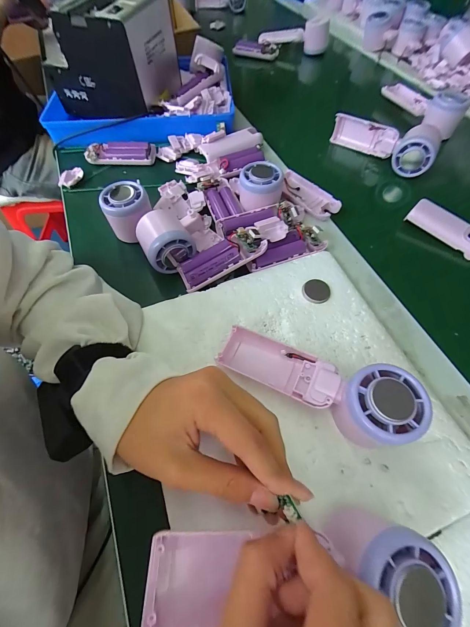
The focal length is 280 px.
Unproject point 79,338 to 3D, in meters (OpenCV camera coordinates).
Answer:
(-0.126, 0.020, 0.224)

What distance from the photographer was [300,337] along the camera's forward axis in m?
0.28

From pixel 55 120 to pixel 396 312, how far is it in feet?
1.84

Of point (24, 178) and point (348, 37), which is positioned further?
point (348, 37)

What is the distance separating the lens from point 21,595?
0.21 m

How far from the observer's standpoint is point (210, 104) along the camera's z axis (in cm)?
45.3

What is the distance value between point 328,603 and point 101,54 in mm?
567

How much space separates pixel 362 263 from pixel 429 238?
0.366ft

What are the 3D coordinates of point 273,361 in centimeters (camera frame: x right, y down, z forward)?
(3.6, 4.4, 25.5)

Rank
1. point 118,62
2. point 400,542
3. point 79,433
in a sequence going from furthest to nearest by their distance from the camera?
point 118,62
point 79,433
point 400,542

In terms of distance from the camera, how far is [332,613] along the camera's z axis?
0.11 meters

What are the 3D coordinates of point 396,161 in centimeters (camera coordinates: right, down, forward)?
(24.5, -23.0, 42.0)

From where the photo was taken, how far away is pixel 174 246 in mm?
308

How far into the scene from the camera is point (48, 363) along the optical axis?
0.23m

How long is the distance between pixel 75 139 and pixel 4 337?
0.38 metres

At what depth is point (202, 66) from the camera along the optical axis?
0.44 meters

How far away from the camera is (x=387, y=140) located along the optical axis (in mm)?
424

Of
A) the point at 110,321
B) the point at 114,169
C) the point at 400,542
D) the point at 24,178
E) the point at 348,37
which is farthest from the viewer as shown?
the point at 348,37

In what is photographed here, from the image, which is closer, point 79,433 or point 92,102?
point 79,433

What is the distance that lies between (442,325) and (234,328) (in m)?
0.33

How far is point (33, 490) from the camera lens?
8.45 inches

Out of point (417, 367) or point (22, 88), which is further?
point (22, 88)
